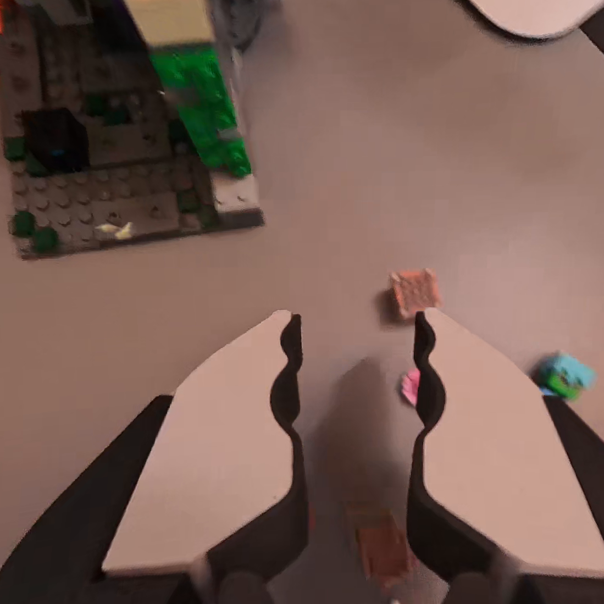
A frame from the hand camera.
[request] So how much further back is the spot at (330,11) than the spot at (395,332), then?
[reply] 3.8 cm
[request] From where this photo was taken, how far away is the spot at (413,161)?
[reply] 19.2 cm
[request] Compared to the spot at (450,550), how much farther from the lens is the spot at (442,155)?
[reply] 12.8 cm
